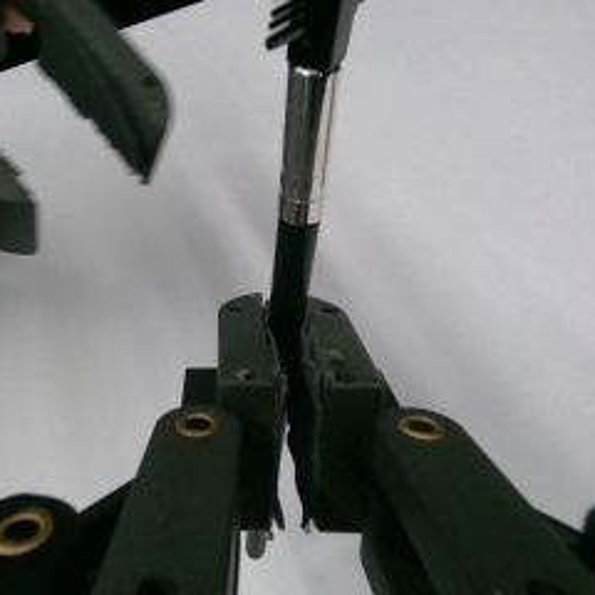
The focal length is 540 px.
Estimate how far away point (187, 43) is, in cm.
41.5
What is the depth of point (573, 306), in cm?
21.2
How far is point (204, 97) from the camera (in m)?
0.36
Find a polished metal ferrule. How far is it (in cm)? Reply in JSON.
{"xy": [313, 85], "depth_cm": 6.9}
